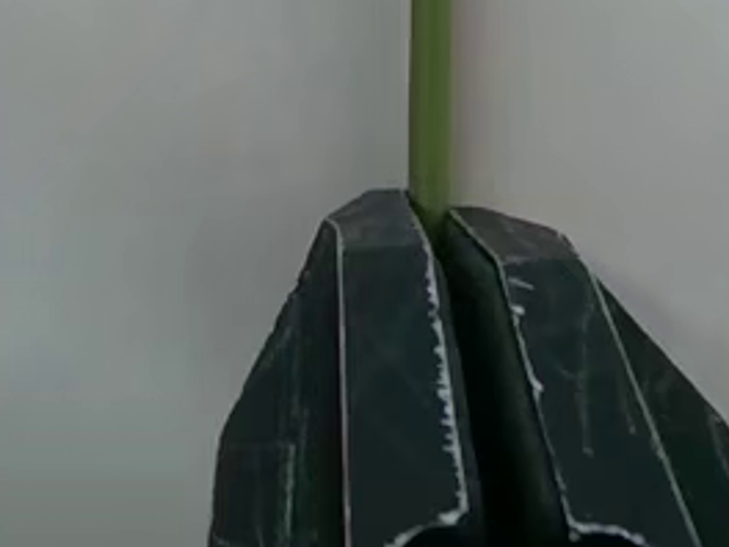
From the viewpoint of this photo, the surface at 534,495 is 64 millimetres away.
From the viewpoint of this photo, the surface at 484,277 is 77 millimetres away.
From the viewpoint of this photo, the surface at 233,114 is 111 millimetres away.
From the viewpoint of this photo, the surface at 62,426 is 109 millimetres away.
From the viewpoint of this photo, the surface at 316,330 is 73 millimetres away.
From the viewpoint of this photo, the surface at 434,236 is 89 millimetres away.
